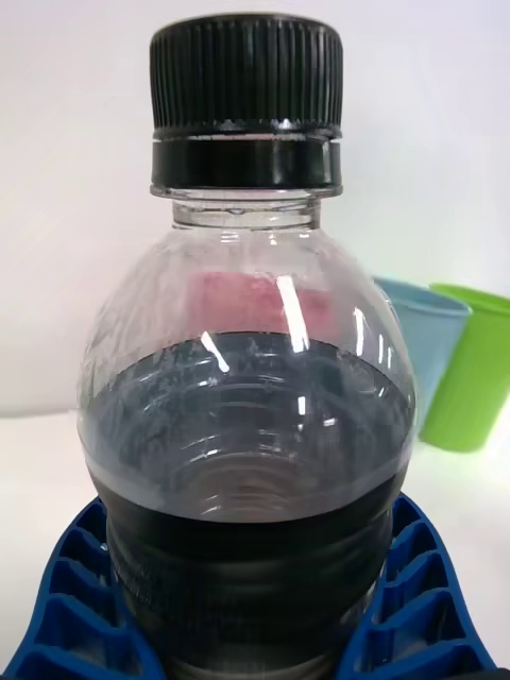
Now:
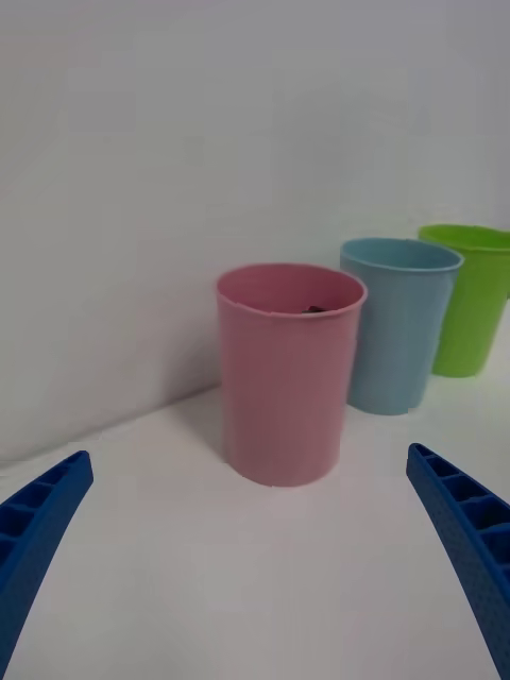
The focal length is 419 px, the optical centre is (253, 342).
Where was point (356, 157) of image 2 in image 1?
[378, 199]
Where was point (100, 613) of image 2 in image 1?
out of view
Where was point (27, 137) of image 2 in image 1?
[30, 81]
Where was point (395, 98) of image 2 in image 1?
[428, 151]
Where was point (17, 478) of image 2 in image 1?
out of view
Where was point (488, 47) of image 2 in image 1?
out of view
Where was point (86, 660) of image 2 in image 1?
out of view
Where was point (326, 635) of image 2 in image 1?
out of view
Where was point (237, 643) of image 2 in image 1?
out of view
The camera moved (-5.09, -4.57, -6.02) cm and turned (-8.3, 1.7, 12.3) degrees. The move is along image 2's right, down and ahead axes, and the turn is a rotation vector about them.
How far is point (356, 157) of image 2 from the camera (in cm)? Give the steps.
Same point in image 1: (378, 199)
Lens distortion: small
Without the rotation = (378, 199) rotated by (8.3, -1.7, -12.3) degrees = (331, 105)
Parallax in y = 105 - 157 = -52 px
Pixels from centre = 105 - 342 = -237 px
Depth = (focal length × move down - pixels from centre × move ahead) / parallax = (419 × (-4.57) - (-237) × (-6.02)) / (-52) = (-1914.83 - 1426.74) / (-52) = -3341.57 / (-52) = 64.3 cm
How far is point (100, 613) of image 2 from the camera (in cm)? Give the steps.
Same point in image 1: out of view, so can't triangulate
Estimated depth ≈ 35.7 cm
